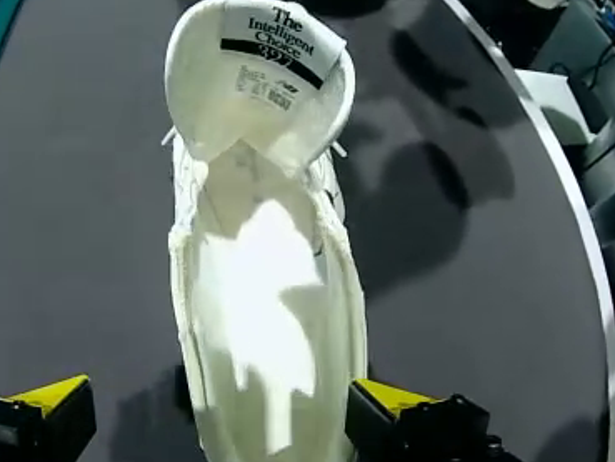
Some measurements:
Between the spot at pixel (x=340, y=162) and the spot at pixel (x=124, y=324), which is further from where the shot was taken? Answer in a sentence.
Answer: The spot at pixel (x=340, y=162) is more distant.
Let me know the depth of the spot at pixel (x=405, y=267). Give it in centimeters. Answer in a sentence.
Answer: The depth is 24.9 cm.
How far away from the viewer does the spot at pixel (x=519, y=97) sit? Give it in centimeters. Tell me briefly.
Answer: Roughly 34.1 cm.
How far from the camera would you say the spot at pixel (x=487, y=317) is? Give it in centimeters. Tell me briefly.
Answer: Somewhere near 24.5 cm.
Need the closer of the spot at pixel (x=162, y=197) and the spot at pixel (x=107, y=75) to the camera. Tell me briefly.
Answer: Going with the spot at pixel (x=162, y=197).
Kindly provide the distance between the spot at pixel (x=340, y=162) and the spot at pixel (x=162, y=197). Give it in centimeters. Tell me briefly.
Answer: ~13.8 cm
